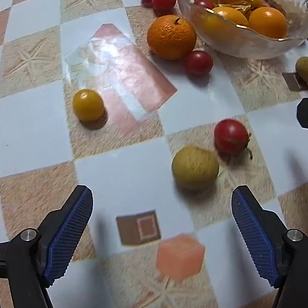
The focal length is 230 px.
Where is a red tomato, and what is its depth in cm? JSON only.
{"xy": [231, 136], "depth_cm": 13.9}
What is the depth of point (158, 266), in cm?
12.4
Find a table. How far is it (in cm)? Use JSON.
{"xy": [29, 134], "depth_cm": 14.9}
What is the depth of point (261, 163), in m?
0.151
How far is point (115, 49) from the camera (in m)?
0.179
